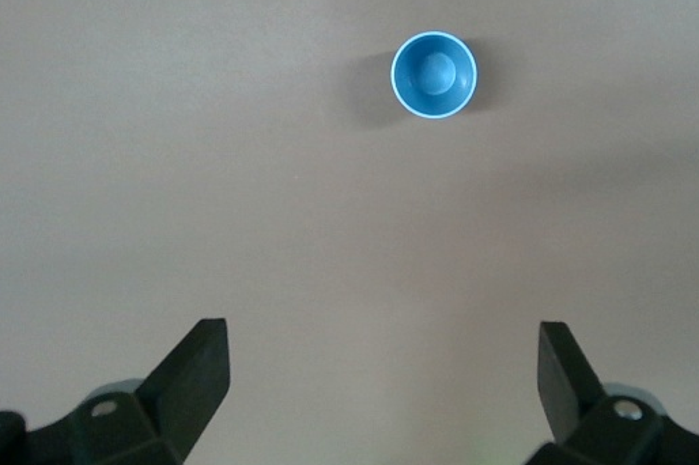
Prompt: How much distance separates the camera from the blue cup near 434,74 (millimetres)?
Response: 564 millimetres

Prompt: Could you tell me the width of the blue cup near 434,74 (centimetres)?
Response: 8.5 centimetres

